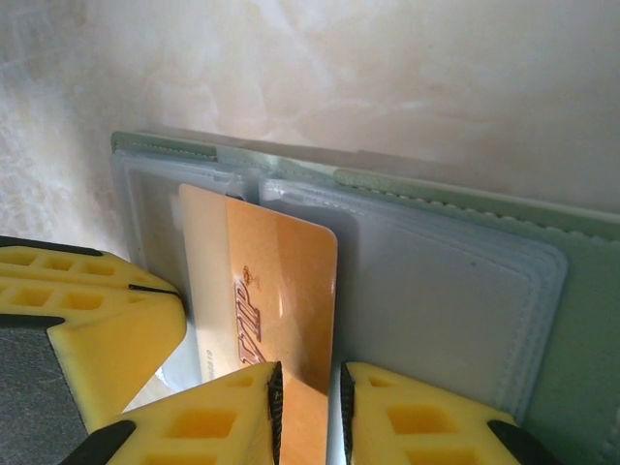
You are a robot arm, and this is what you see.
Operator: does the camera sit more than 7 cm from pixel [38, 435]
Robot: Yes.
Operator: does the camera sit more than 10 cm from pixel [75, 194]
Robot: Yes.
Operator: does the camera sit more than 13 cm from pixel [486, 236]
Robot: No.
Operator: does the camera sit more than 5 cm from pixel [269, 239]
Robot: Yes.
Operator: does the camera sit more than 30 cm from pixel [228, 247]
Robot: No.
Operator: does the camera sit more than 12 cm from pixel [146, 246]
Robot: Yes.
